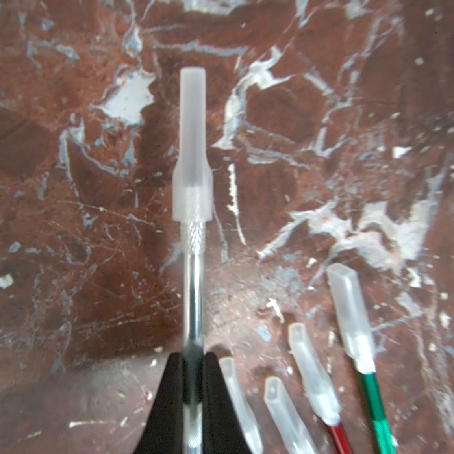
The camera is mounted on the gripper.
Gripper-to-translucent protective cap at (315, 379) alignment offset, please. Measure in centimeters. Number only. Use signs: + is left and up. (-5.3, -2.2)
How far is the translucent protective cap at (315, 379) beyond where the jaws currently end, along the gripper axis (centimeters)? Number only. 1.0
